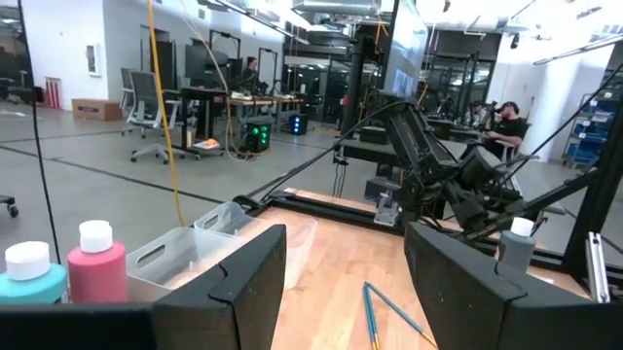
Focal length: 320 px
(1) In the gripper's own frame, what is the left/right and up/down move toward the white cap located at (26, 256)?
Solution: Left: 25.1 cm; down: 9.5 cm.
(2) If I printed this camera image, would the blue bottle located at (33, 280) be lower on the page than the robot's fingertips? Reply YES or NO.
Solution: YES.
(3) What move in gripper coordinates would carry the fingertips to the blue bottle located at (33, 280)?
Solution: Left: 24.9 cm; down: 11.7 cm; forward: 12.2 cm.
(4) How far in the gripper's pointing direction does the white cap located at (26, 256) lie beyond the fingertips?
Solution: 12.6 cm.
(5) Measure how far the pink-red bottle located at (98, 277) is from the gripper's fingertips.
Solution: 31.2 cm.
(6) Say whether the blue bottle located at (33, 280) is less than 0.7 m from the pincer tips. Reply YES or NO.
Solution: YES.
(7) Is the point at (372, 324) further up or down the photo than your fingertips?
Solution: Down.
